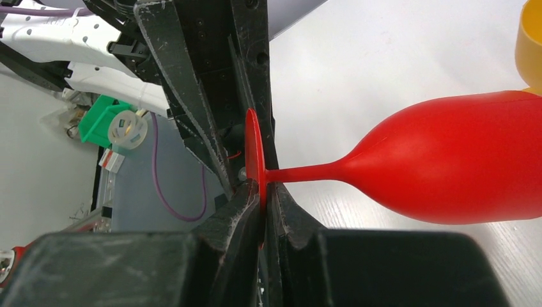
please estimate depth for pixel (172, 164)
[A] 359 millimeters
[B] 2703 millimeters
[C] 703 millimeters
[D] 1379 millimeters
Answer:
C
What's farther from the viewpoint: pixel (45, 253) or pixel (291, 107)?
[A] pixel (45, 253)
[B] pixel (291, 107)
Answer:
B
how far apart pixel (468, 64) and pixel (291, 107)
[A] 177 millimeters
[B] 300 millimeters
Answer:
B
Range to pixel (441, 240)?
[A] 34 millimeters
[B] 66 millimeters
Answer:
A
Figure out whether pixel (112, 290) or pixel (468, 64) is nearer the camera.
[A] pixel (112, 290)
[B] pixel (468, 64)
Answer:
A
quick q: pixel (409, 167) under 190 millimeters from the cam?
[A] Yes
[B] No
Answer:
A
